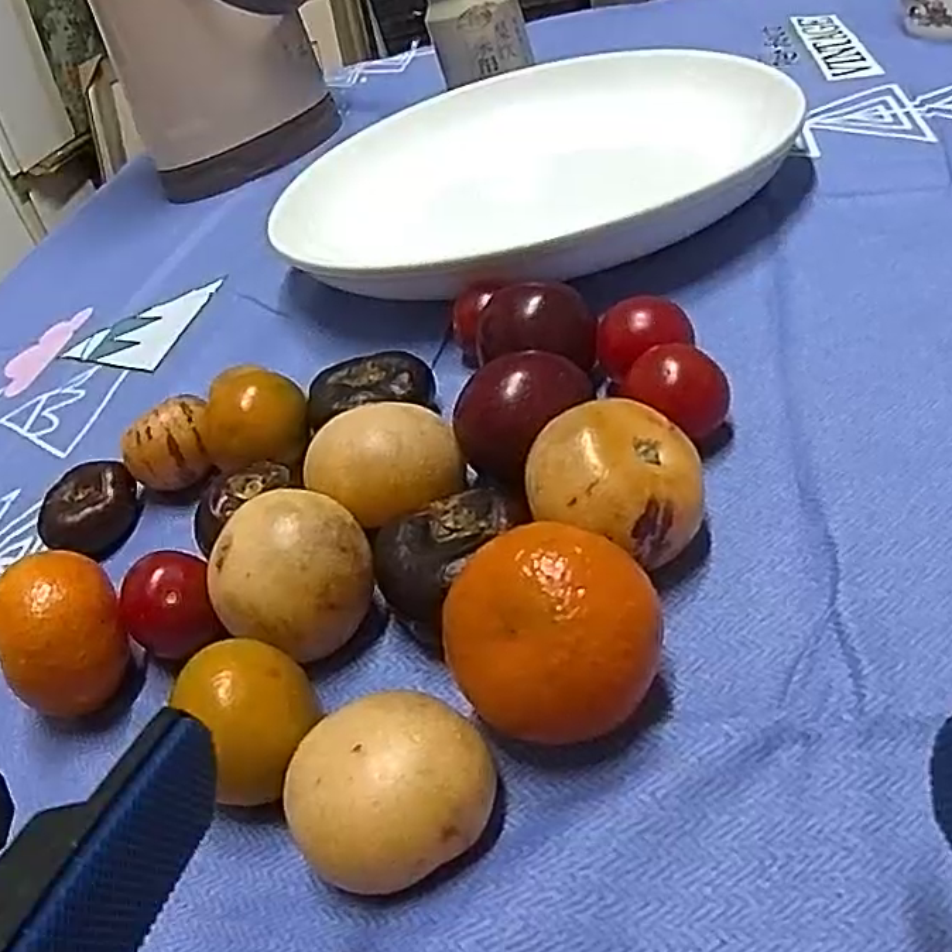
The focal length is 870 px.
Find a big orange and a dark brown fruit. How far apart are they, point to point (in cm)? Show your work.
Big orange: at (548, 619), depth ~ 16.4 cm
Dark brown fruit: at (92, 504), depth ~ 27.5 cm
Difference in the image plane ~ 16.6 cm
Depth difference = 27.5 - 16.4 = 11.1 cm
Straight-line distance = sqrt(difference in the image plane**2 + depth difference**2) = sqrt(16.6**2 + 11.1**2) = 20.0 cm
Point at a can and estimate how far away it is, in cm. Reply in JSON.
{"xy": [478, 33], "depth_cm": 52.0}
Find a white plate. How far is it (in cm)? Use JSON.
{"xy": [579, 167], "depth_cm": 42.0}
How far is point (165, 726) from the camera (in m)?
0.101
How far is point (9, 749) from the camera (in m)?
0.216
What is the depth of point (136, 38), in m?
0.521
